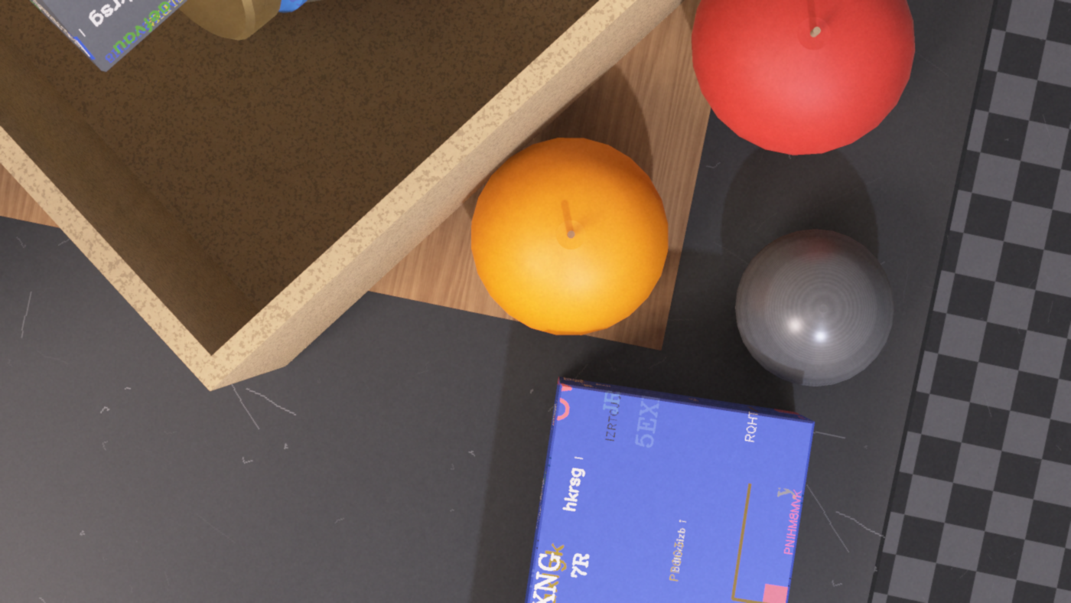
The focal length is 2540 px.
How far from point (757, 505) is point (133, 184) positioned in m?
0.250

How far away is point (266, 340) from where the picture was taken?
731 mm

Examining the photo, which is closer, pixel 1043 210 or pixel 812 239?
pixel 812 239

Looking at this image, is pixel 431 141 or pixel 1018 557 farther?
pixel 1018 557

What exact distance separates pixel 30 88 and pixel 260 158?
0.104 meters

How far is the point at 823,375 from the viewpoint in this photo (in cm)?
90.2

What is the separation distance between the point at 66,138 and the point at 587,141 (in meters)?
0.184

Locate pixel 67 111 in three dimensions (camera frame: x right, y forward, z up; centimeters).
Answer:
(-16.8, 91.3, 6.8)

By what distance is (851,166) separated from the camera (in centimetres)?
94.5

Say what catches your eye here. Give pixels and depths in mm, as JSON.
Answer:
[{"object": "ball", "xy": [815, 308], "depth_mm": 889}]

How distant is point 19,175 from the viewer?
0.724 m

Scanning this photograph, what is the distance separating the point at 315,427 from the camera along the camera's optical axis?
946 millimetres

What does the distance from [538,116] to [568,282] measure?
6.7cm

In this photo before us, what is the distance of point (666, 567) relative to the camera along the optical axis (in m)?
0.880

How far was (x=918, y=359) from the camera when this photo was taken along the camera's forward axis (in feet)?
3.103

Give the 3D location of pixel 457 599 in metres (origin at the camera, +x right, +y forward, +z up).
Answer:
(-0.029, 0.946, -0.111)

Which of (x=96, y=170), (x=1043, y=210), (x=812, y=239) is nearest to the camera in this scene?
(x=96, y=170)

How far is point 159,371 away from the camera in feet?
3.103
